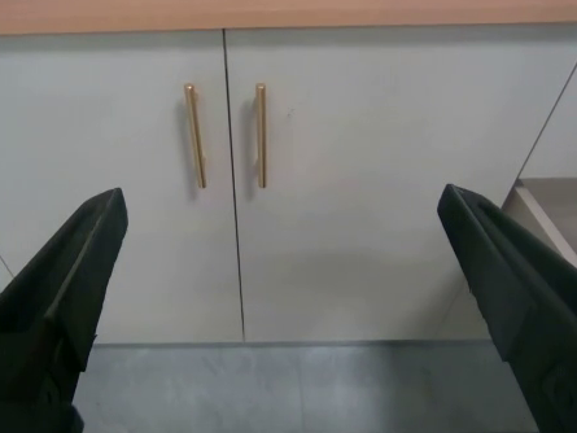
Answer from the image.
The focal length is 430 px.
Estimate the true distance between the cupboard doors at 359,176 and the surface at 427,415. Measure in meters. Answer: 0.593 meters
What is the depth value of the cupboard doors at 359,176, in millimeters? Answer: 590 millimeters
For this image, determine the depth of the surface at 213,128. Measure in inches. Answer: 20.2 inches
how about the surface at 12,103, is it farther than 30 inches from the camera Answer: no
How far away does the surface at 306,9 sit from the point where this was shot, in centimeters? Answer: 41.2 centimeters
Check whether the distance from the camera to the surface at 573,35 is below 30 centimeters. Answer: no
